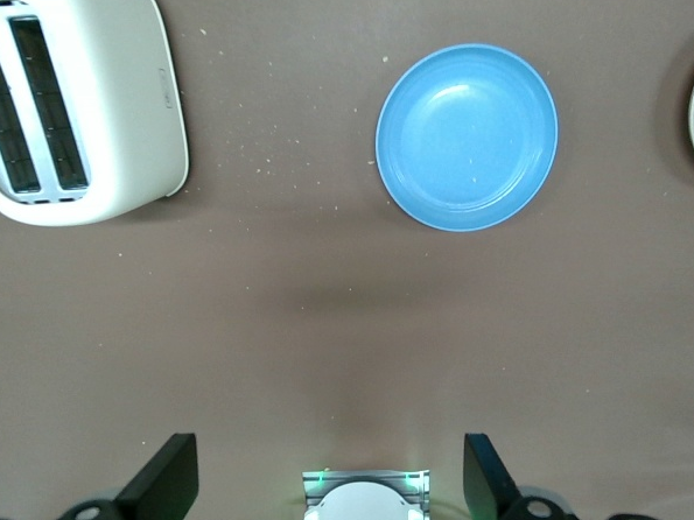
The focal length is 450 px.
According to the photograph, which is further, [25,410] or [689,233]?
[25,410]

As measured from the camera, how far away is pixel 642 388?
2.008 ft

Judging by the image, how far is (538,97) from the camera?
481 mm

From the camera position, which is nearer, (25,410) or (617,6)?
(617,6)

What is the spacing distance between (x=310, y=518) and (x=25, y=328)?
0.498 metres

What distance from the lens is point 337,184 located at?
54.0cm

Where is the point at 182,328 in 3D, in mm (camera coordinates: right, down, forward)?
(-222, 93, 615)

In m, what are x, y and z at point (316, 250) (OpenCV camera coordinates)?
(-0.038, -0.012, 0.568)

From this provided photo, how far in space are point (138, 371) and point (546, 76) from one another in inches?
25.36

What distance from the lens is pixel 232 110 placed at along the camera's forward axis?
1.696ft

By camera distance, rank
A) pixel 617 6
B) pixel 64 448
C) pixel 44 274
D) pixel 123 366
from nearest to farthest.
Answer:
pixel 617 6 → pixel 44 274 → pixel 123 366 → pixel 64 448

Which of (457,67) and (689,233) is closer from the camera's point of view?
(457,67)

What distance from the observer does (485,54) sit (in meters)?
0.468

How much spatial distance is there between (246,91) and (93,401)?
49.7 centimetres

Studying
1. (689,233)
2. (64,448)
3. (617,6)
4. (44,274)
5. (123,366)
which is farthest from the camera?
(64,448)

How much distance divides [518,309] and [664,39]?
13.29 inches

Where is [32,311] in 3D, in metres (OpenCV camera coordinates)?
(-0.425, 0.070, 0.616)

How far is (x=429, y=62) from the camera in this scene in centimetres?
47.4

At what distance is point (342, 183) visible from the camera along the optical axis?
0.539 meters

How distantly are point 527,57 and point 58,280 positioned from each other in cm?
63.3

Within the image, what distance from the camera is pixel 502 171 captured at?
1.696 feet

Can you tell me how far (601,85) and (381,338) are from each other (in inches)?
15.56

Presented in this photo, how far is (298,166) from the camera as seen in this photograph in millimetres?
534
